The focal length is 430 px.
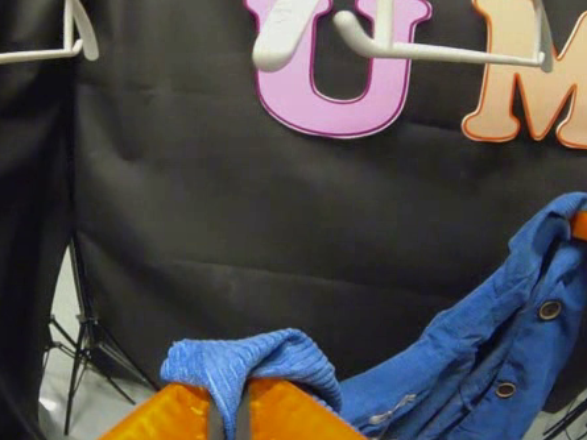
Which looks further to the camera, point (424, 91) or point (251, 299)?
point (251, 299)

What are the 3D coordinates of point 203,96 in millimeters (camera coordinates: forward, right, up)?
(671, -149, 236)

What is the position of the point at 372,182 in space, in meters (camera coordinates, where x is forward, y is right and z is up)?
(0.688, 0.132, 0.068)

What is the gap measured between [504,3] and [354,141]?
1.250 feet

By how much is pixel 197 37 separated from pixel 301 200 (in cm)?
36.4

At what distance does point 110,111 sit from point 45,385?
0.964m

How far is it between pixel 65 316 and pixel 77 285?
163 millimetres

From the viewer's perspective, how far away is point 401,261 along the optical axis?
0.736 m

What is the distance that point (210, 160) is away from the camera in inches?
27.89

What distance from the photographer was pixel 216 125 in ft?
2.257

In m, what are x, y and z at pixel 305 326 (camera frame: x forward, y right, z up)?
(0.806, 0.028, -0.237)

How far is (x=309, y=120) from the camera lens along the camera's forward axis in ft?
2.210

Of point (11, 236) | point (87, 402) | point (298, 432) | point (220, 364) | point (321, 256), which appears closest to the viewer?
point (298, 432)

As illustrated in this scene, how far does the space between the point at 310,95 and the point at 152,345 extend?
73.6 cm

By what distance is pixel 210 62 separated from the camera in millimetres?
650

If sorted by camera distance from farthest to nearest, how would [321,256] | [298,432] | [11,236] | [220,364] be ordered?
[321,256] → [11,236] → [220,364] → [298,432]

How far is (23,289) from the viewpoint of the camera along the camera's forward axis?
642 millimetres

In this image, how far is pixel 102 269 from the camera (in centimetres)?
83.7

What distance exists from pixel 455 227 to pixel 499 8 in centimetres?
42.8

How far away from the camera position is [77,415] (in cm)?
99.6

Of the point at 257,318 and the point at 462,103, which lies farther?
the point at 257,318

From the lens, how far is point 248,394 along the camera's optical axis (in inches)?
4.78

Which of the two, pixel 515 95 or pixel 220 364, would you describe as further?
pixel 515 95
